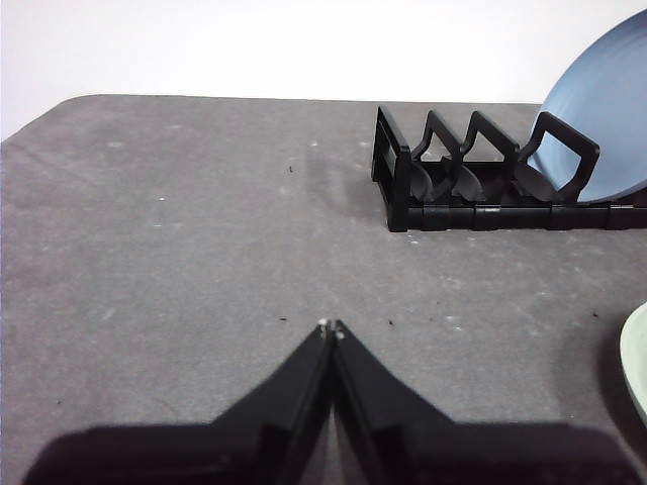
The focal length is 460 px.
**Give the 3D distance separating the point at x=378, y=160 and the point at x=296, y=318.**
That's roughly 23 centimetres.

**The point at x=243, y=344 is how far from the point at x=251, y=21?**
Estimated: 56 centimetres.

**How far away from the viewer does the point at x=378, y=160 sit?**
That's 48 centimetres.

